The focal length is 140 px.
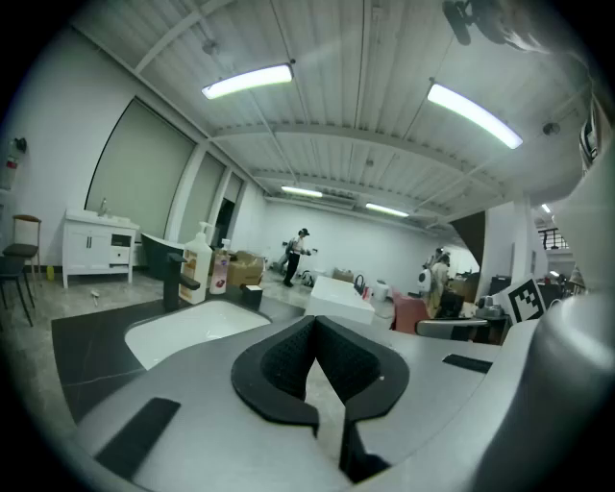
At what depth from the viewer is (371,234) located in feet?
15.874

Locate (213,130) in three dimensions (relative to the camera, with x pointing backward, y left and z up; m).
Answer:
(-2.141, 1.973, 2.342)

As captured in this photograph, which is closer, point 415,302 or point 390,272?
point 415,302

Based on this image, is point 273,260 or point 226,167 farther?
point 273,260

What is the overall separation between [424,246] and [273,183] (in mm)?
5761

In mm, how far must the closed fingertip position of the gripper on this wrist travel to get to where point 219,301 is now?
635

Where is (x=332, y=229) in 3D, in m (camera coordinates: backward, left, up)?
(-5.006, -0.731, 0.595)

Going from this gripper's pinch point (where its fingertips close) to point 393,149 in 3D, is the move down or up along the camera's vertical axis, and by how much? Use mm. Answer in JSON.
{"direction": "up", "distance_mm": 1422}

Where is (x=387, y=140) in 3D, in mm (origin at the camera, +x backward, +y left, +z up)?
(-1664, -1072, 1497)

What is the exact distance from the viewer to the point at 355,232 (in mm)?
4909

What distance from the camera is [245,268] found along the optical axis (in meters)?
2.634

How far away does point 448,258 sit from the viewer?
2.213 m

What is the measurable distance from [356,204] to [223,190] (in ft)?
13.130

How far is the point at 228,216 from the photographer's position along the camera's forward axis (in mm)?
3971

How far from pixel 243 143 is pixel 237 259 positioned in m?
2.546

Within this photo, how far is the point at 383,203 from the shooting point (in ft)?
13.109

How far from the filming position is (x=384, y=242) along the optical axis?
4.764 m

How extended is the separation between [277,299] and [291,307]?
212.2cm

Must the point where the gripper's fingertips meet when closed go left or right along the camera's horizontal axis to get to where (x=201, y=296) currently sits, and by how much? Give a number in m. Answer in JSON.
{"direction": "left", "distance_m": 0.437}

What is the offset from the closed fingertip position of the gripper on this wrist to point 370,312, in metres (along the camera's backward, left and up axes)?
(-1.364, -0.640, -0.686)

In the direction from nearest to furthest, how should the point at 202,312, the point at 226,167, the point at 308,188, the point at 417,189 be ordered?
1. the point at 202,312
2. the point at 417,189
3. the point at 226,167
4. the point at 308,188

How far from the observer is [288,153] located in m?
2.822

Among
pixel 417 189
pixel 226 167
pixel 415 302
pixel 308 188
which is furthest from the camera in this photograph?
pixel 308 188

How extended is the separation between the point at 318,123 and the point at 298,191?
2249 millimetres

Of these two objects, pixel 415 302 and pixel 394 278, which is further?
pixel 394 278

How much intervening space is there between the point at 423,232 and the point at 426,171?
2975mm

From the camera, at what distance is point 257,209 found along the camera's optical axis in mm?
4816
